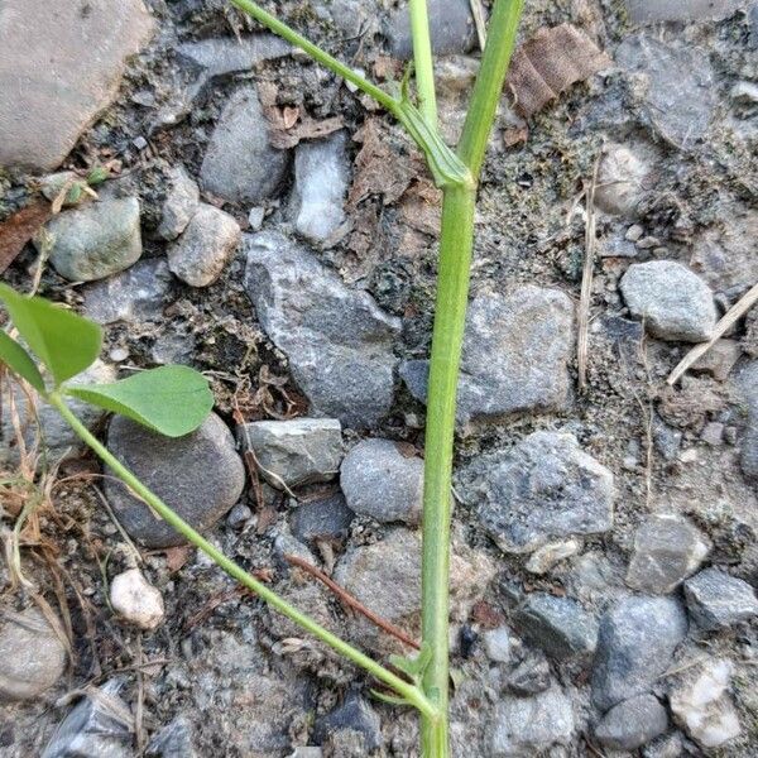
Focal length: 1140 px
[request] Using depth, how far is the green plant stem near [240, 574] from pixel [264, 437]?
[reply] Around 0.026 meters.
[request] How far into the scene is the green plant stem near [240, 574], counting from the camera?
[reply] Around 0.142 meters.
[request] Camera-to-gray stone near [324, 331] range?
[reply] Around 0.168 meters.
